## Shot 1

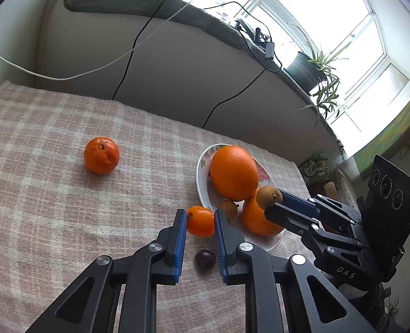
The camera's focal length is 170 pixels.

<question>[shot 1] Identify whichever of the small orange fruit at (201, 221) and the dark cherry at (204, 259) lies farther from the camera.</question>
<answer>The dark cherry.</answer>
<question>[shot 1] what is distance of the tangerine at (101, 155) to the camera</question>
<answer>Approx. 153 mm.</answer>
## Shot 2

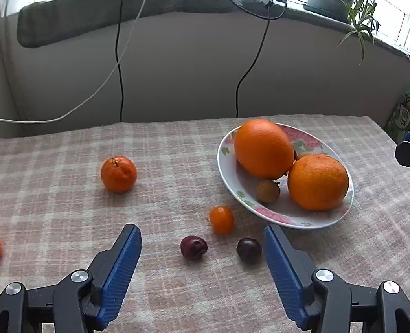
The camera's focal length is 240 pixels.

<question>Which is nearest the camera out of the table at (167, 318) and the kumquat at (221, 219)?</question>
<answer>The table.</answer>
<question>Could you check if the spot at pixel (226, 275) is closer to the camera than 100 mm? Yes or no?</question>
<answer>No.</answer>
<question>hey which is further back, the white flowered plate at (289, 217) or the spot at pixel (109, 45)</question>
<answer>The spot at pixel (109, 45).</answer>
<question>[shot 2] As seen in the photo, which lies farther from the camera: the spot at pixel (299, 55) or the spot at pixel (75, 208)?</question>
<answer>The spot at pixel (299, 55).</answer>
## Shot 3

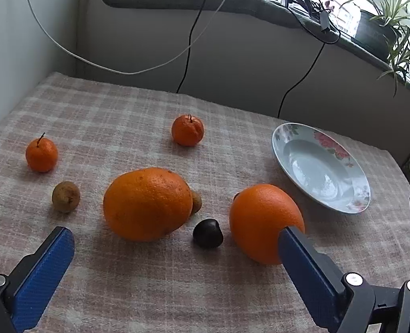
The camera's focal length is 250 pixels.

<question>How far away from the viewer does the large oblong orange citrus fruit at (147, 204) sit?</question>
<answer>Approx. 168 mm.</answer>
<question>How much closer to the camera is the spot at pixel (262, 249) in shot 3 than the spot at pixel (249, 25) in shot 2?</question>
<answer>220 mm.</answer>
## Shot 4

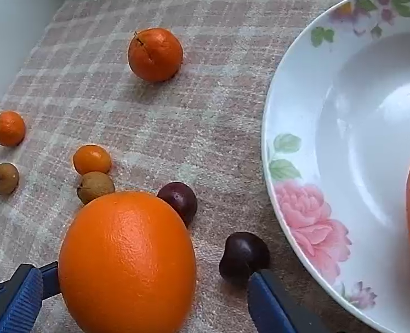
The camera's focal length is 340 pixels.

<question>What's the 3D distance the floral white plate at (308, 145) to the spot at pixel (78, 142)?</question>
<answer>Approx. 189 mm.</answer>
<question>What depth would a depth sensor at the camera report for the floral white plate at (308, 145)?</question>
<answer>Approx. 154 mm.</answer>
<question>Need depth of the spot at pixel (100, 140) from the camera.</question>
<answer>Approx. 252 mm.</answer>
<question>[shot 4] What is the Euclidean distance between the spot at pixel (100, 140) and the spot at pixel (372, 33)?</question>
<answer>Approx. 205 mm.</answer>
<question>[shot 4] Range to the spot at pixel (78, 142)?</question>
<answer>Approx. 264 mm.</answer>
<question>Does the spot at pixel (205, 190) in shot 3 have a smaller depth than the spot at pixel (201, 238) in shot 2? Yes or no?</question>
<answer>No.</answer>
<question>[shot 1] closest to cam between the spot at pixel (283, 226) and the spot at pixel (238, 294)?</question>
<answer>The spot at pixel (283, 226).</answer>
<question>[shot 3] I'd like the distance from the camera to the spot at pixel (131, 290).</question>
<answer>Approx. 171 mm.</answer>
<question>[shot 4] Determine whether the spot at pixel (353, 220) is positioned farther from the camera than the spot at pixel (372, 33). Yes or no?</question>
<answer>No.</answer>
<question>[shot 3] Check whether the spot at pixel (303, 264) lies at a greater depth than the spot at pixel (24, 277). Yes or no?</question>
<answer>Yes.</answer>
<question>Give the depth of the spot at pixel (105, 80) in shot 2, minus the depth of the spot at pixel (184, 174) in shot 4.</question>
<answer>209 mm.</answer>
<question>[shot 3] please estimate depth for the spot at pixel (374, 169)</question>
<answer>Approx. 443 mm.</answer>
